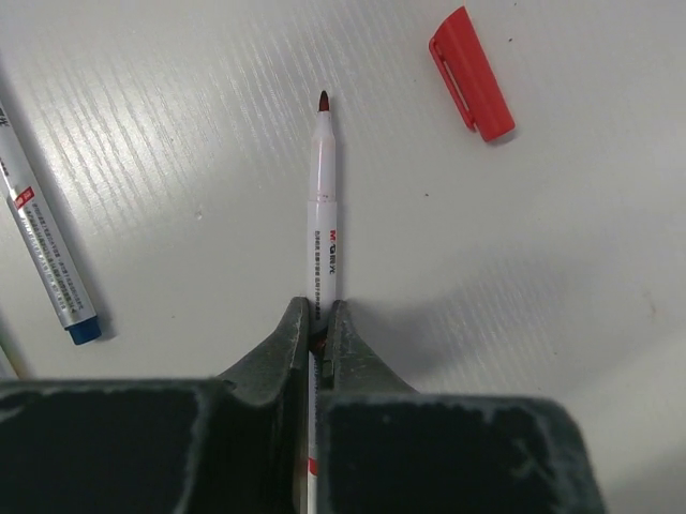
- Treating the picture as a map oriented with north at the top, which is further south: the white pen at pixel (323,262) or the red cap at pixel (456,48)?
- the white pen
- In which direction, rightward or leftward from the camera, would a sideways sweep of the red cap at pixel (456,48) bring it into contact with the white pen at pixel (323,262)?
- leftward
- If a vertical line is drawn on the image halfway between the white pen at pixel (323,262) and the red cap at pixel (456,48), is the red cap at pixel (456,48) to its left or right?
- right
